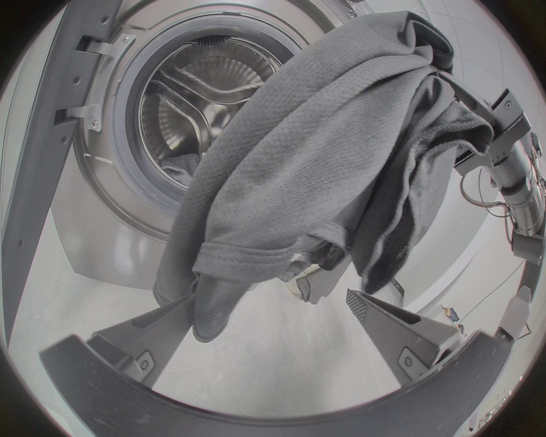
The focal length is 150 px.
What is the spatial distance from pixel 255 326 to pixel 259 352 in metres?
0.09

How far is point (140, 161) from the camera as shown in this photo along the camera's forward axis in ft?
0.59

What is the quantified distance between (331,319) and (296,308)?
0.23 metres

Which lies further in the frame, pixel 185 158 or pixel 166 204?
pixel 185 158

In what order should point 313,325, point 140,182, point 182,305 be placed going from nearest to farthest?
1. point 182,305
2. point 140,182
3. point 313,325

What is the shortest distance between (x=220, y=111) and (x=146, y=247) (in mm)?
404

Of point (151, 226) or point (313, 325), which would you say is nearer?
point (151, 226)

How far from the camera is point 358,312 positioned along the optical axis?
0.08 meters

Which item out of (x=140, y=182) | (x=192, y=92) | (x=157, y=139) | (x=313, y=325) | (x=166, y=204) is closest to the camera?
(x=140, y=182)

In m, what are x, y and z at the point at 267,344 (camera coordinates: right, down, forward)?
(-0.016, 0.407, 0.389)

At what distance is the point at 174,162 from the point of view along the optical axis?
293 millimetres

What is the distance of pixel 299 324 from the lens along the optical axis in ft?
1.70

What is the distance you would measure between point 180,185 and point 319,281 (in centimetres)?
55.5

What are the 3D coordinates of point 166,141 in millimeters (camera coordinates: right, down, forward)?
(-335, -244, 372)

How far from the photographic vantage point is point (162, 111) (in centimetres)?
31.0

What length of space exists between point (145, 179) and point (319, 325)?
0.78 meters

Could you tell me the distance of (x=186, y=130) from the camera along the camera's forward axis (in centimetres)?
37.1

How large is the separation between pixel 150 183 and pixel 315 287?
593mm

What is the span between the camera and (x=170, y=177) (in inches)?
9.93

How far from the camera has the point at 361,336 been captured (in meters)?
0.61

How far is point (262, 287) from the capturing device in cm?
57.5

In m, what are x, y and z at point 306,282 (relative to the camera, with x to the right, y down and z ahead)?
(0.135, 0.249, 0.544)

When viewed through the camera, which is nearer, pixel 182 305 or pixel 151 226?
pixel 182 305
